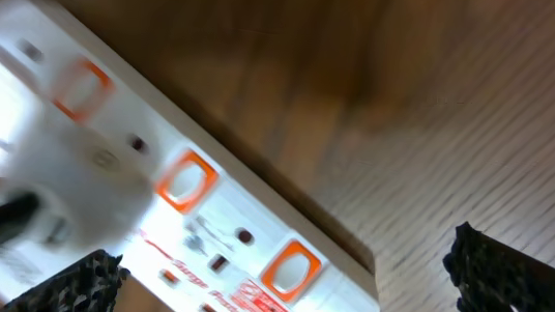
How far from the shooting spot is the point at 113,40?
14.3 cm

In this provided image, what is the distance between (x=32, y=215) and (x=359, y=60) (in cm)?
12.1

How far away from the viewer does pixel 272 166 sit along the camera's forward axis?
146 mm

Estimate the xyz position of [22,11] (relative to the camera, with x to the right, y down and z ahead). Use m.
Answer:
(-0.098, -0.056, 0.125)

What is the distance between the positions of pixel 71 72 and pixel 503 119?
0.165m

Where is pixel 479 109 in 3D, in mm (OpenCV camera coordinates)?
(75, -17, 125)

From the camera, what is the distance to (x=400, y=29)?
12.2cm

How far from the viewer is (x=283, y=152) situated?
0.143m

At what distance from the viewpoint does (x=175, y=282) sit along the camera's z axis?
0.459 feet

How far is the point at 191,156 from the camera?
0.130 meters

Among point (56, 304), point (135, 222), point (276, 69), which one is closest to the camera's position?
point (56, 304)

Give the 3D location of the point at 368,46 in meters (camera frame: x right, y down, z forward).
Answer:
(0.034, -0.041, 0.126)

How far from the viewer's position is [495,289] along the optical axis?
2.86 inches

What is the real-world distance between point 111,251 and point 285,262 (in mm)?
63

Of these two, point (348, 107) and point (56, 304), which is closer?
point (56, 304)

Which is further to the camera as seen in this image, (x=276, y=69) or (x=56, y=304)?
(x=276, y=69)

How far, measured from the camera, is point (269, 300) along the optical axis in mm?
134

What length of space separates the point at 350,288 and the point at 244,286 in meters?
0.042

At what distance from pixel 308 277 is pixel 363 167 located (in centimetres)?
4.9

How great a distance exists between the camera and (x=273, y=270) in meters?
0.132

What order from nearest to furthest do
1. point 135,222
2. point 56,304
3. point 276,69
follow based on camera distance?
1. point 56,304
2. point 135,222
3. point 276,69

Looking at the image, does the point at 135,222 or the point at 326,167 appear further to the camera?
the point at 326,167

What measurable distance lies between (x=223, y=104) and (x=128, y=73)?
0.040 m
